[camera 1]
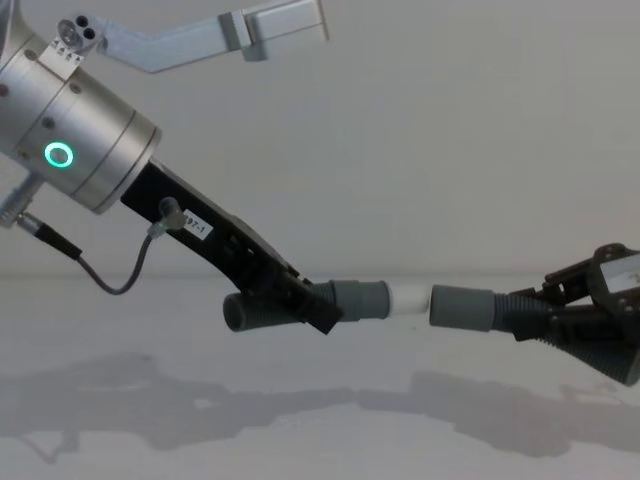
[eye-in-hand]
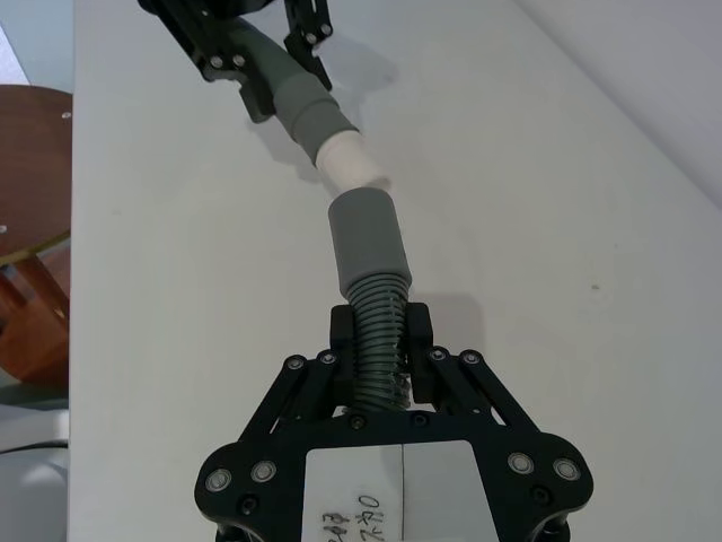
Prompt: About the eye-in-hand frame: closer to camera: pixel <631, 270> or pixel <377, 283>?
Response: pixel <377, 283>

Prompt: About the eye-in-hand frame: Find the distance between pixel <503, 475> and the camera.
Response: around 10.7 cm

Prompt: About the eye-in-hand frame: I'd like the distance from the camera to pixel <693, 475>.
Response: around 27.8 cm

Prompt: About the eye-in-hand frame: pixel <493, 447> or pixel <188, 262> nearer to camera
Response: pixel <493, 447>

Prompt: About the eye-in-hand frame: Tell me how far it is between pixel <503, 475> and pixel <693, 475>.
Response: around 25.7 cm

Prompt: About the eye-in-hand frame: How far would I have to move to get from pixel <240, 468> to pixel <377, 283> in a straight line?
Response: around 8.6 cm

